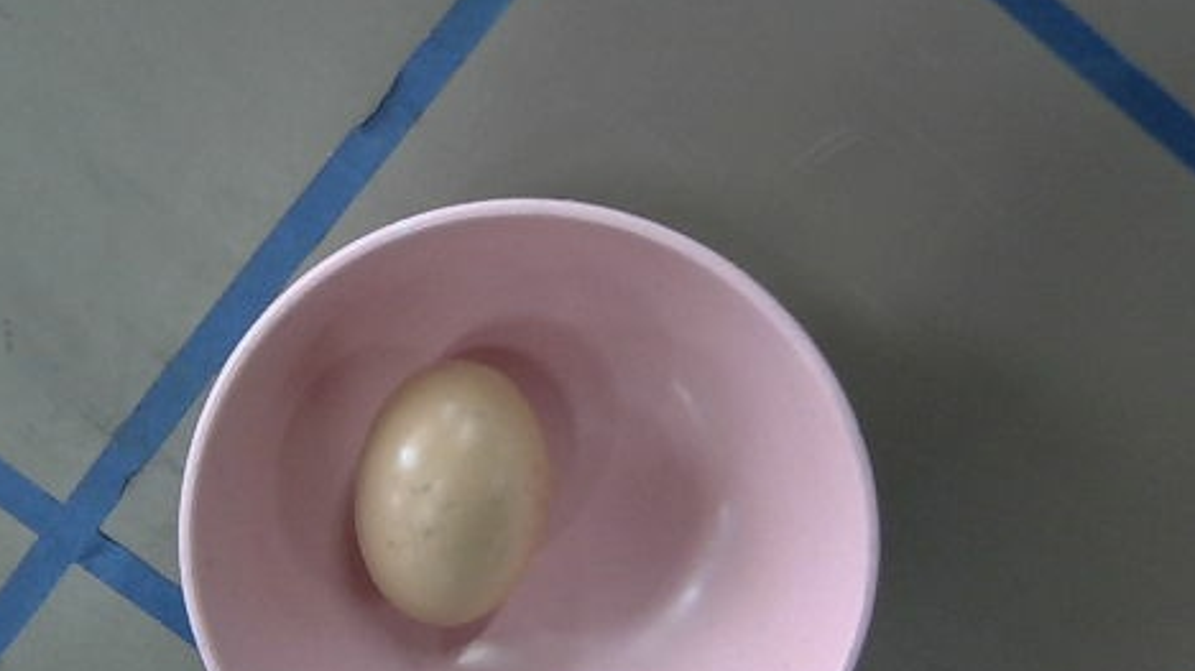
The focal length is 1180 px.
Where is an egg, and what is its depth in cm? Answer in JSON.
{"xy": [455, 452], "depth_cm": 25.7}
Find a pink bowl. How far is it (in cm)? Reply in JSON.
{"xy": [670, 649], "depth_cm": 26.7}
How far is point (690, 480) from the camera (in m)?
0.271
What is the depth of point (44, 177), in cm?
27.7
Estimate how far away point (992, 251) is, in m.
0.276
